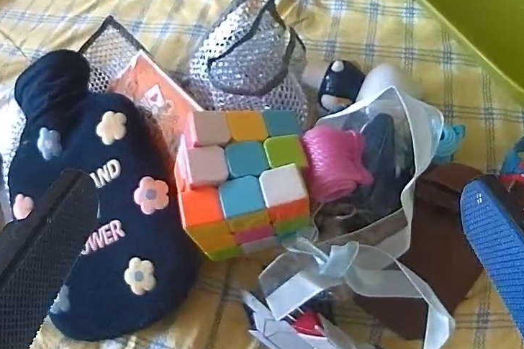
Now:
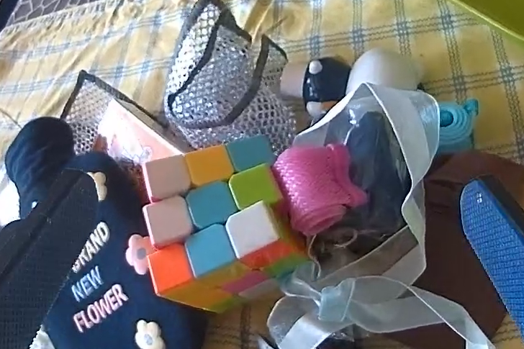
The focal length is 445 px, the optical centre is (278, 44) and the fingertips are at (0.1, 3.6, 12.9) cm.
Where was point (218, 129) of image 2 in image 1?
[249, 98]
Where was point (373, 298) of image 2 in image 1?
[364, 265]
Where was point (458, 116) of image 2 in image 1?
[449, 135]
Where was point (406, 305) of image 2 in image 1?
[390, 276]
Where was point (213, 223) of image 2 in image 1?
[247, 174]
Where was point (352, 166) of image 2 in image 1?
[364, 152]
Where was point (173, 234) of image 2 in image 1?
[209, 178]
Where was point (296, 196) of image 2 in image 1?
[320, 165]
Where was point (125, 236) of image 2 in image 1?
[137, 176]
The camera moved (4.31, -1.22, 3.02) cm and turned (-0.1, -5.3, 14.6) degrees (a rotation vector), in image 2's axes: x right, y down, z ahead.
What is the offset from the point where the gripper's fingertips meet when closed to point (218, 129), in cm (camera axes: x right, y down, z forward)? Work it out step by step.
In image 1: (249, 98)
Lens distortion: small
Without the rotation = (249, 98) rotated by (0.1, 5.3, -14.6) degrees = (304, 98)
Shift in x = 304 - 218 = 86 px
Pixels from centre = 304 - 278 = 26 px
Depth = (focal length * move right - pixels from centre * move ahead) / shift = (445 * 4.31 - 26 * 3.02) / 86 = (1917.95 - 78.52) / 86 = 1839.43 / 86 = 21.4 cm
Right of the camera = (x - centre x) * depth / focal length = (218 - 278) * 21.4 / 445 = -2.9 cm
Down from the camera = (y - centre y) * depth / focal length = (129 - 44) * 21.4 / 445 = 4.1 cm
From the fingertips = (right, down, depth) - fingertips = (-2.9, 4.1, 21.4) - (0.1, 3.6, 12.9) = (-3.0, 0.5, 8.5) cm
Between the fingers? no
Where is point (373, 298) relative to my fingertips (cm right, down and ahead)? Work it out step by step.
In image 1: (364, 265)
Lens distortion: noticeable, but triangulation still works here
Without the rotation = (364, 265) rotated by (0.1, 5.3, -14.6) degrees = (462, 235)
Shift in x = 462 - 373 = 89 px
Pixels from centre = 462 - 278 = 184 px
Depth = (focal length * move right - pixels from centre * move ahead) / shift = (445 * 4.31 - 184 * 3.02) / 89 = (1917.95 - 555.68) / 89 = 1362.27 / 89 = 15.3 cm
Right of the camera ≈ 3.7 cm
Down from the camera ≈ 10.1 cm
From the fingertips = (right, down, depth) - fingertips = (3.7, 10.1, 15.3) - (0.1, 3.6, 12.9) = (3.6, 6.5, 2.4) cm
Between the fingers? no
